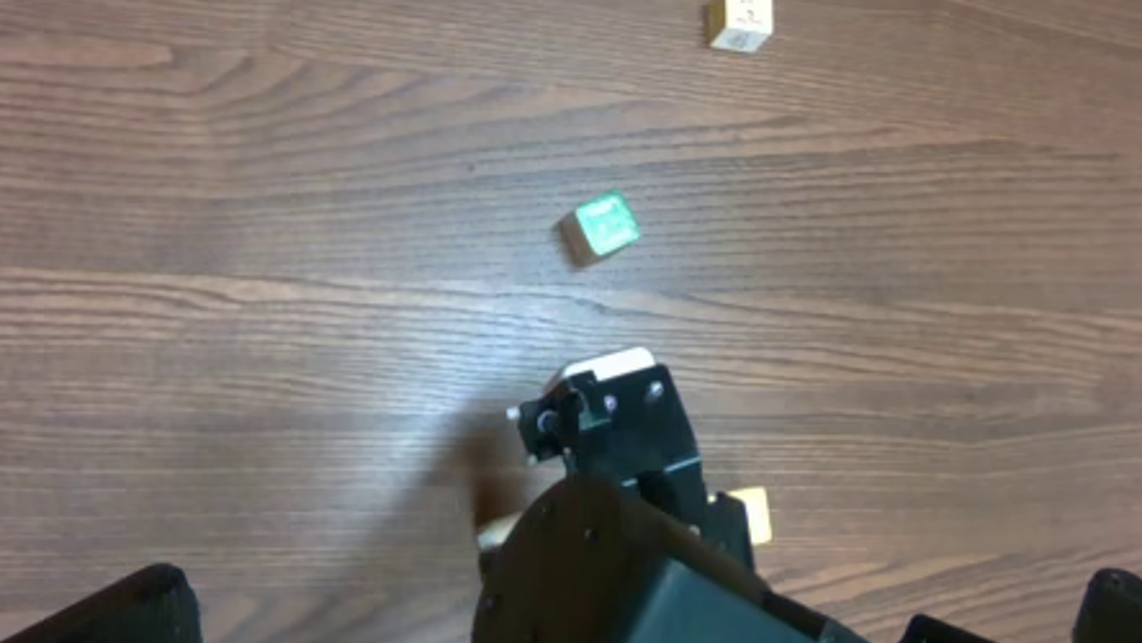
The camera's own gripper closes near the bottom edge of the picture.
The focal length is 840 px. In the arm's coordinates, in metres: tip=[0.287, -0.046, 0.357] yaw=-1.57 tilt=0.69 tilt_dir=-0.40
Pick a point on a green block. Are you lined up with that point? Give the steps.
Green block: at (600, 227)
Going straight down, the gripper lands at: (406, 490)
Offset right in the picture ≈ 0.094 m
Offset up in the picture ≈ 0.143 m
Picture right, in the arm's axes = (cos(yaw), sin(yaw)) = (cos(-1.57), sin(-1.57)) = (0.001, -1.000)
Picture up, in the arm's axes = (-sin(yaw), cos(yaw)) = (1.000, 0.001)
Move = offset right * picture right + offset up * picture up = 0.094 * (0.001, -1.000) + 0.143 * (1.000, 0.001) = (0.143, -0.094) m
Goal = tip + move = (0.287, -0.046) + (0.143, -0.094) = (0.430, -0.140) m
Distance to move = sqrt(0.143^2 + (-0.094)^2) = 0.171 m
Lined up (within 0.02 m)? 0.171 >= 0.02, so no
